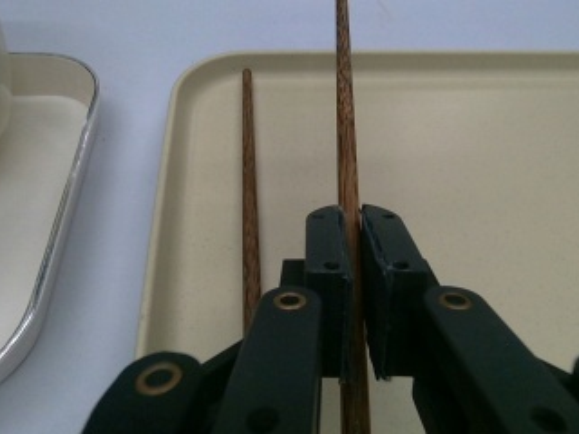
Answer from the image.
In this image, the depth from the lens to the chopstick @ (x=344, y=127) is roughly 12.1 cm.
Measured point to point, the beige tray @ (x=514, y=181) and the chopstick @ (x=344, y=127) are 9.5 cm apart.
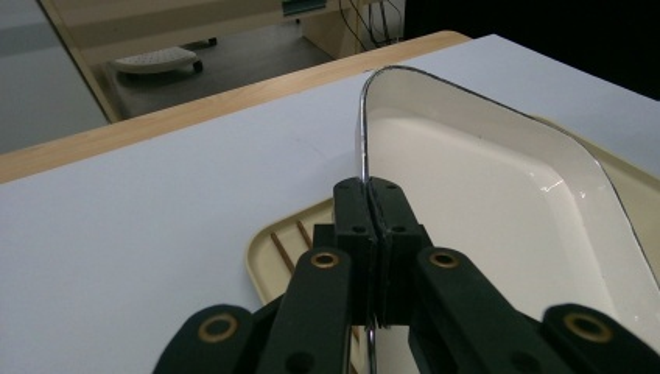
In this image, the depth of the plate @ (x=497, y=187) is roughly 20.2 cm.
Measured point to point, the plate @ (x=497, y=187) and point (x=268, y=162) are 23.8 cm apart.
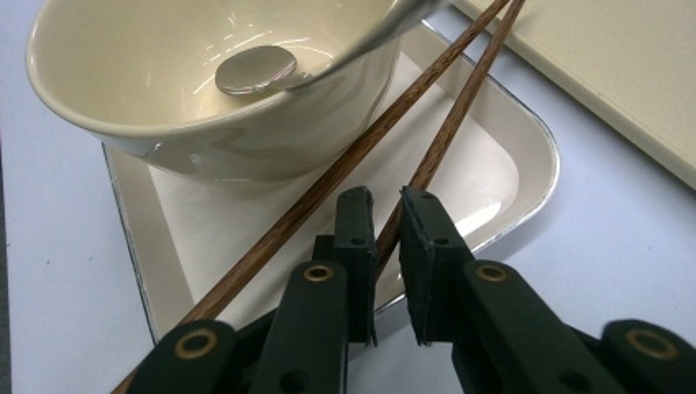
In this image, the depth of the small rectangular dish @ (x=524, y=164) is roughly 13.6 cm.
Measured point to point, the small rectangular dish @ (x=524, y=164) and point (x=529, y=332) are 9.6 cm apart.
